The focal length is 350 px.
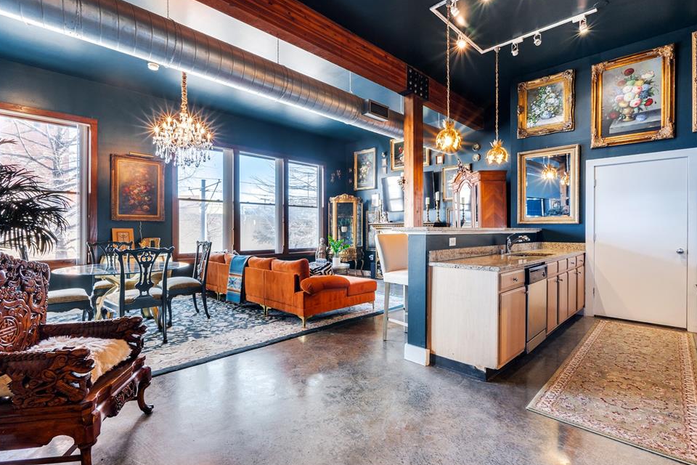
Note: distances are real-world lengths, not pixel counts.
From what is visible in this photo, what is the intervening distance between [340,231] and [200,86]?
15.6 feet

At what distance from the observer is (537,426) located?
2211 millimetres

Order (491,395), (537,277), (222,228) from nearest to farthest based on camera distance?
(491,395)
(537,277)
(222,228)

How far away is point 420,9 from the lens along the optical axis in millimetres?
3658

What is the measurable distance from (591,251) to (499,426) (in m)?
3.82

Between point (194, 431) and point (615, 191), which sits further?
point (615, 191)

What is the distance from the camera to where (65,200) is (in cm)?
235

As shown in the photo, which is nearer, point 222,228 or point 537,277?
point 537,277

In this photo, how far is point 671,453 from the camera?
1.93 meters

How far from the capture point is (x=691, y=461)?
1.86 metres

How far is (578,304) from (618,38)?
3.52 m

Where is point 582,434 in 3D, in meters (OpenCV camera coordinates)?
(1.44, 1.24, 2.13)

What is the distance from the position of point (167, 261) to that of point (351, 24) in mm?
3418

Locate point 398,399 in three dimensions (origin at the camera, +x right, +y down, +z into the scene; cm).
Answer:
(37, 123, 255)

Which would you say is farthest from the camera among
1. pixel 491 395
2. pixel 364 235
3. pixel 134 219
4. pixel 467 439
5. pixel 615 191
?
pixel 364 235

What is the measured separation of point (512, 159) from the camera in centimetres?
558

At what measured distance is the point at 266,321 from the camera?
4687 mm

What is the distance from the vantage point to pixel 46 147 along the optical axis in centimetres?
551

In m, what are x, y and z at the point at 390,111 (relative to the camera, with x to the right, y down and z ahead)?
(0.71, -2.05, 5.83)

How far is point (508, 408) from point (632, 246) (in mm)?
3612

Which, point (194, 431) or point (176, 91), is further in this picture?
point (176, 91)

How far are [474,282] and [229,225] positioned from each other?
606 centimetres

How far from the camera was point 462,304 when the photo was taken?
9.81 ft
